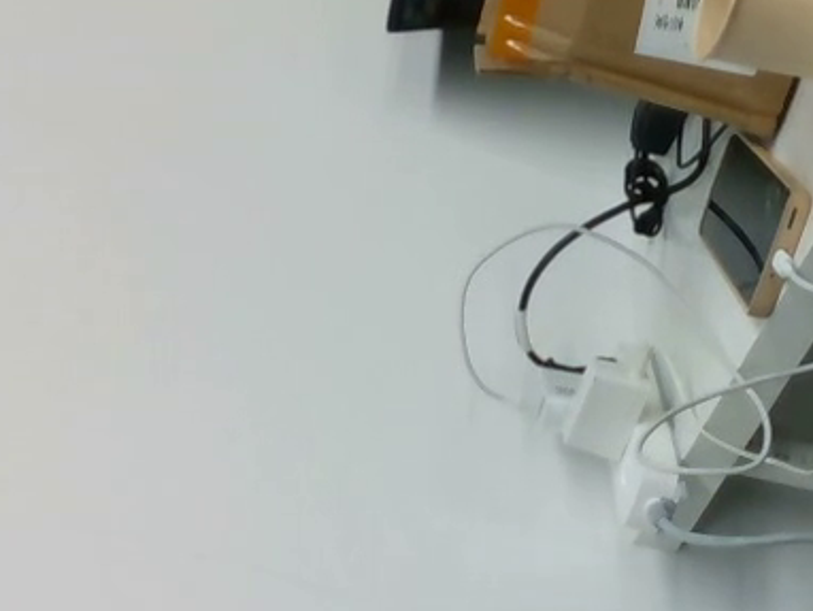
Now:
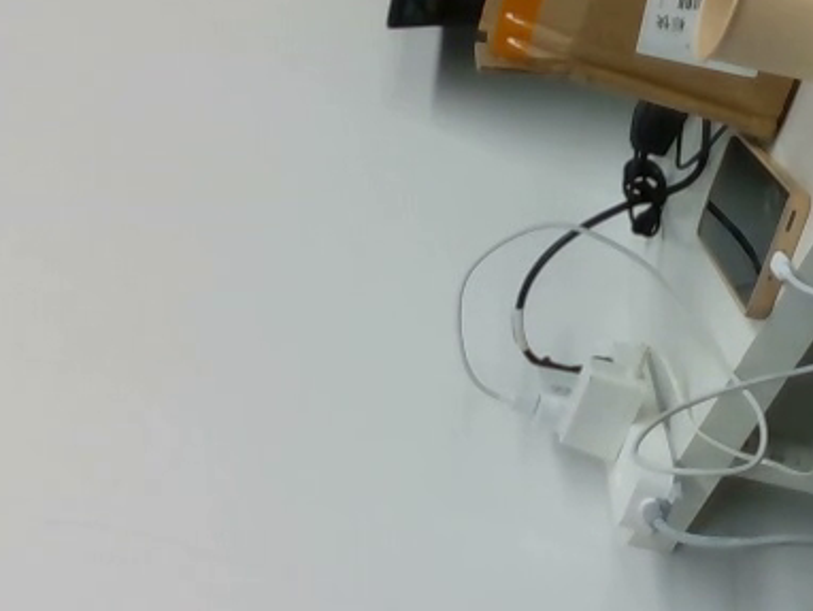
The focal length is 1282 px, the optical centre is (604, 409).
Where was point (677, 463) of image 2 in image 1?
[682, 462]
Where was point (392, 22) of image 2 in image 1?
[392, 26]
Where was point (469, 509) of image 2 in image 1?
[474, 511]
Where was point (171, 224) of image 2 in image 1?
[173, 230]
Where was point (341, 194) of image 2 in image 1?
[343, 198]
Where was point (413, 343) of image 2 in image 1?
[417, 346]
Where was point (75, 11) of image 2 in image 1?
[75, 18]
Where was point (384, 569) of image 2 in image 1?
[389, 571]
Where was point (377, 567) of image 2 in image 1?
[383, 569]
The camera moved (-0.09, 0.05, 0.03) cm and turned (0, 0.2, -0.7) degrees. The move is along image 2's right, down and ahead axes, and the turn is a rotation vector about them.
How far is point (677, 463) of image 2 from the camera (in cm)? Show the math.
In image 1: (682, 462)
Lens distortion: small
Without the rotation = (682, 462) rotated by (0, -0.2, 0.7) degrees = (677, 463)
Parallax in x = 677 - 677 = 0 px, too small to triangulate
Estimated depth ~ 71.5 cm
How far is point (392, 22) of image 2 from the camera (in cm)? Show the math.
In image 1: (392, 26)
Lens distortion: small
Without the rotation = (392, 26) rotated by (0, -0.2, 0.7) degrees = (392, 23)
Parallax in y = 23 - 22 = 1 px, too small to triangulate
Estimated depth ~ 95.1 cm
